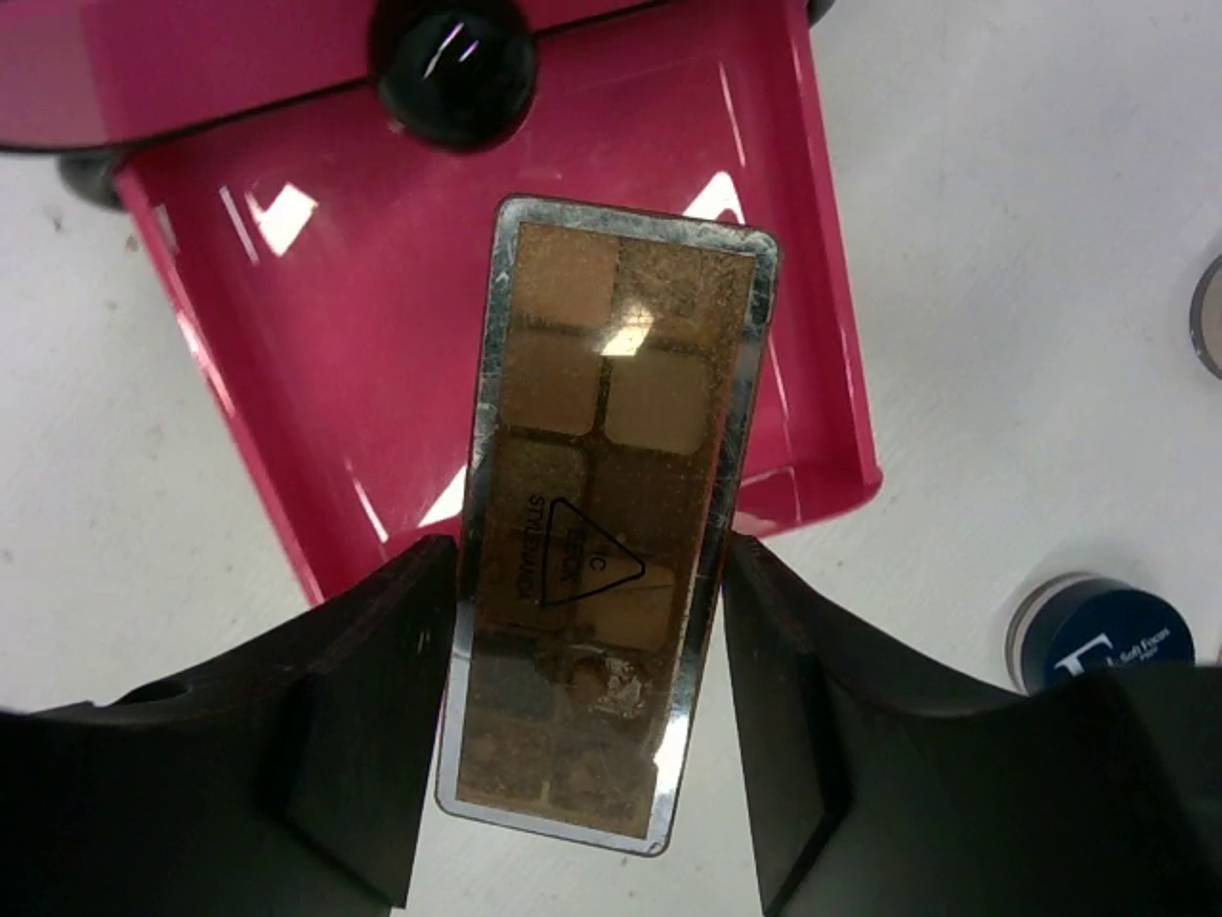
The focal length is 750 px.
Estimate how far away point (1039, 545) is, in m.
0.310
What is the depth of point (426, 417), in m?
0.226
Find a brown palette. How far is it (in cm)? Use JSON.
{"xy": [625, 325], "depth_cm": 13.5}
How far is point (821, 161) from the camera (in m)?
0.194
